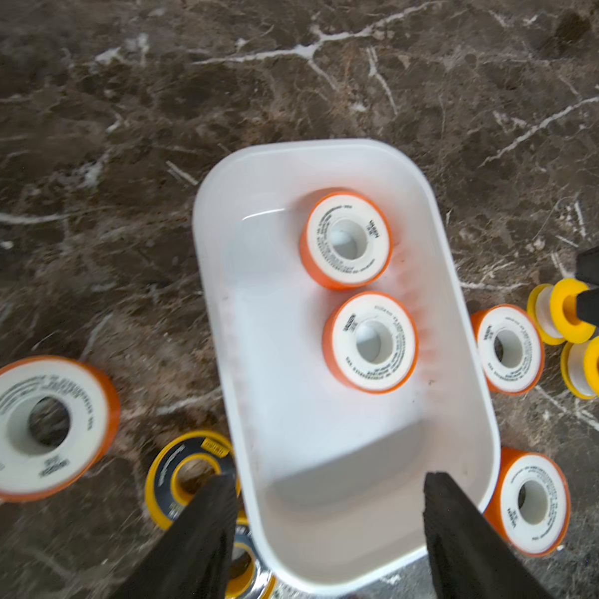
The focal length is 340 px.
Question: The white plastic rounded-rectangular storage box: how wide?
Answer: 164 mm.

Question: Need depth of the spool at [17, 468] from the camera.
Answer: 182 mm.

